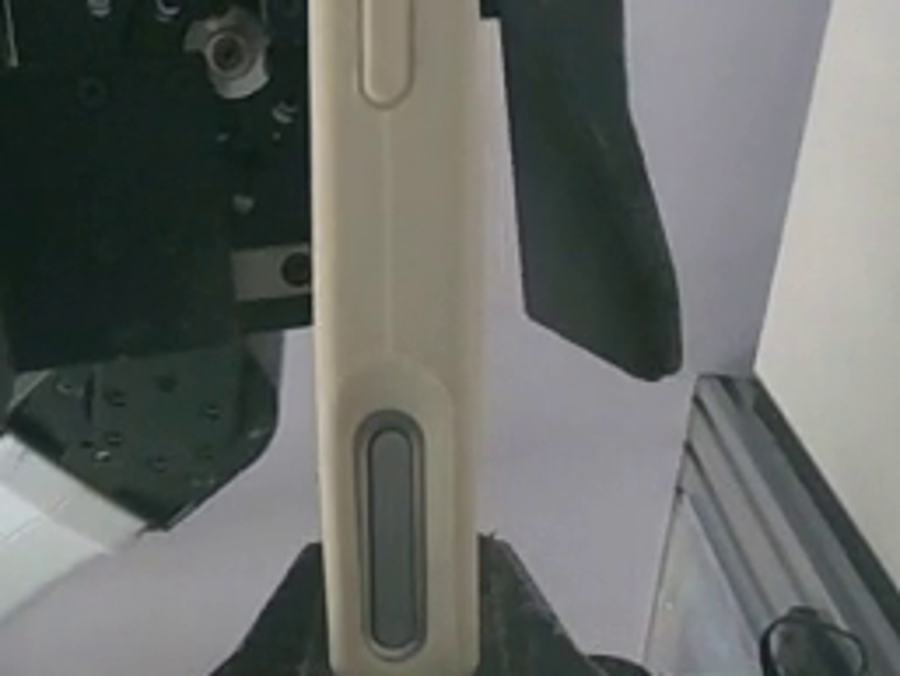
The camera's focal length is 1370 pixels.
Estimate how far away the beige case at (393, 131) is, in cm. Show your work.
Actual span ~ 1.2 cm
Edge pixels: (313, 131), (478, 131)
Apparent span = 478 - 313 = 165 px
Depth = focal length * actual span / apparent span = 1370 * 1.2 / 165 = 10.0 cm
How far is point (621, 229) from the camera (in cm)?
17.4
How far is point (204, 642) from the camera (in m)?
0.838
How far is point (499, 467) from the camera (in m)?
0.813
